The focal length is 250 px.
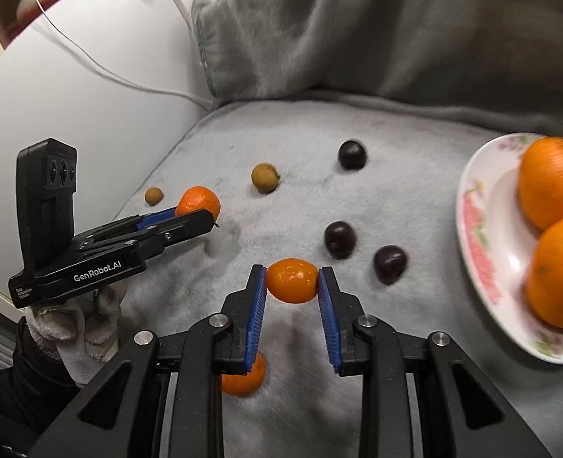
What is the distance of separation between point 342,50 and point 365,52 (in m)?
0.03

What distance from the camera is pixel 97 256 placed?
4.36 inches

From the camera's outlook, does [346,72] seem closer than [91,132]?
Yes

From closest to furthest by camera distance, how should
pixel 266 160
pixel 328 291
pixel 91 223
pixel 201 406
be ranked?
pixel 201 406 → pixel 328 291 → pixel 266 160 → pixel 91 223

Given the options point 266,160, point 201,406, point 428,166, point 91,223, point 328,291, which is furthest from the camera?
point 91,223

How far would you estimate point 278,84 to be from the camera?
31.5 cm

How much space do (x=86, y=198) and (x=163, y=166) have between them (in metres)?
0.15

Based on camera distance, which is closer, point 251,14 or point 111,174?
point 251,14

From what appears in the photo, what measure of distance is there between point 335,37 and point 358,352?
281mm

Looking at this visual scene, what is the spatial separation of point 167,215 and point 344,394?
196 millimetres

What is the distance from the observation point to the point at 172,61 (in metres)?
0.34

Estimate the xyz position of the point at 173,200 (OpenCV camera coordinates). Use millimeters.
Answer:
(-145, -36, 310)

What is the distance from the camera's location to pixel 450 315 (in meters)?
0.12

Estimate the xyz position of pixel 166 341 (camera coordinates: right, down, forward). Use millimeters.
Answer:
(-38, 38, 71)

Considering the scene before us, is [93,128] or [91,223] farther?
[91,223]

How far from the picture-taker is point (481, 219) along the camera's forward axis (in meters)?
0.12

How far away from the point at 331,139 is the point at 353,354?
0.765ft

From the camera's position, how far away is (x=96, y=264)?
111mm

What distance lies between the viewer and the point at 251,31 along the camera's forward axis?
0.26 metres

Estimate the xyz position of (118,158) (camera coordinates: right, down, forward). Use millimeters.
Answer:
(-281, -115, 346)

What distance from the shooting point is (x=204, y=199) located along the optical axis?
18.8 centimetres

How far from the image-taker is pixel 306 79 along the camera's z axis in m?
0.28

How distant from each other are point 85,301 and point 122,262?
72 millimetres
